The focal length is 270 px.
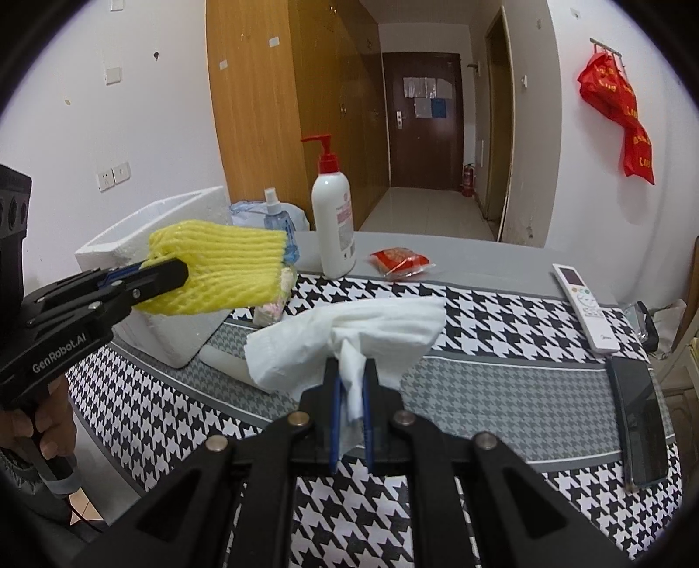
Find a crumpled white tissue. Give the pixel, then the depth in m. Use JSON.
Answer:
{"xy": [350, 323], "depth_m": 0.118}

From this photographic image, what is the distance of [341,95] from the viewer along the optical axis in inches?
62.50

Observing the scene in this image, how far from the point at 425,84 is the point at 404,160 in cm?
118.4

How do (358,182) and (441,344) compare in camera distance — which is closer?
(441,344)

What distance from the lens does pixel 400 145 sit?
3233mm

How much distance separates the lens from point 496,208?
7.646 ft

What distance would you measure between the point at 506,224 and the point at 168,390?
2.129 m

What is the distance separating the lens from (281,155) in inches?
51.10

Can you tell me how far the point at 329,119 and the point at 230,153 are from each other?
0.676 m

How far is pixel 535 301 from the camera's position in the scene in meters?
0.301

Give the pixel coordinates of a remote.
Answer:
(583,302)

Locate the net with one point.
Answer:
[223, 267]

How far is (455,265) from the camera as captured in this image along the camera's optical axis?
38.5 cm

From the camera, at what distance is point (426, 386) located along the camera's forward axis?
225 millimetres

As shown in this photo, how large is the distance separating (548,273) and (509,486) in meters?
0.421

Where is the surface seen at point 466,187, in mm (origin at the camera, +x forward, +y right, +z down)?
(3098, 1554, -1456)

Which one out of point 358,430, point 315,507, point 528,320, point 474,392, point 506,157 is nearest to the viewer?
point 358,430

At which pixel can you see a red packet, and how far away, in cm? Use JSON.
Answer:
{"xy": [400, 260], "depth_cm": 36.1}

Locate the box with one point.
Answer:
[127,236]

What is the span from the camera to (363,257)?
16.72 inches

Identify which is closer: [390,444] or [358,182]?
[390,444]

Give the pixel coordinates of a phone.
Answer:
(638, 415)

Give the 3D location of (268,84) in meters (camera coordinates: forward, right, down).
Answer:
(1.042, -0.429, -1.127)
